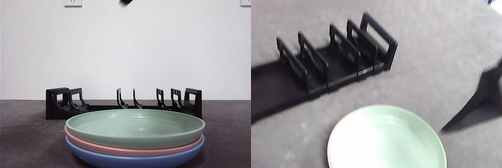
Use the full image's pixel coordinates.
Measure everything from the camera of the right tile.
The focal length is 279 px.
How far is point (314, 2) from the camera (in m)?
0.764
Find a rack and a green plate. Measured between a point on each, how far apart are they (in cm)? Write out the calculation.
Rack: pixel (295, 76), depth ≈ 57.4 cm
Green plate: pixel (386, 156), depth ≈ 51.3 cm
Offset across the image ≈ 24.2 cm
Depth offset = 57.4 - 51.3 = 6.1 cm
Straight-line distance = √(offset across the image² + depth offset²) = √(24.2² + 6.1²) = 25.0 cm
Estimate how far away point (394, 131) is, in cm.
55.4
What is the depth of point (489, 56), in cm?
79.8
